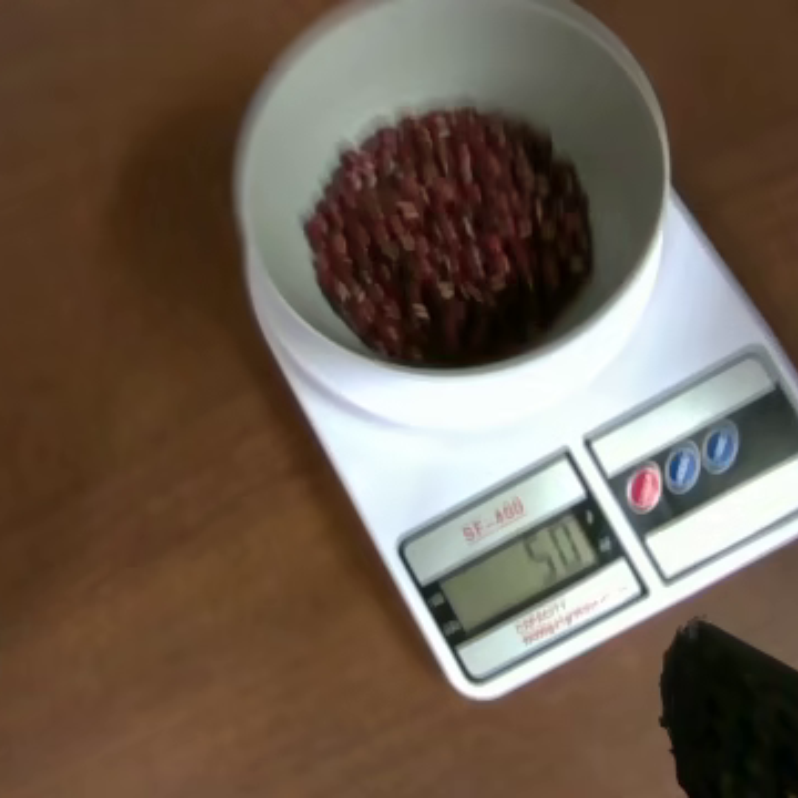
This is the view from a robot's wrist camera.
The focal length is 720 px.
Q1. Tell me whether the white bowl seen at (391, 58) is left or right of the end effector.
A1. Right.

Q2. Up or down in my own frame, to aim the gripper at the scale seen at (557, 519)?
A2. Down.

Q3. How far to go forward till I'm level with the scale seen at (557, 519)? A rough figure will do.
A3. Roughly 13 cm.

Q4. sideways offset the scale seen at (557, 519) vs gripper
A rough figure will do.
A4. Right: 7 cm.

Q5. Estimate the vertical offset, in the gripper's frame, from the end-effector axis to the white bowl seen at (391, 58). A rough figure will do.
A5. Up: 7 cm.

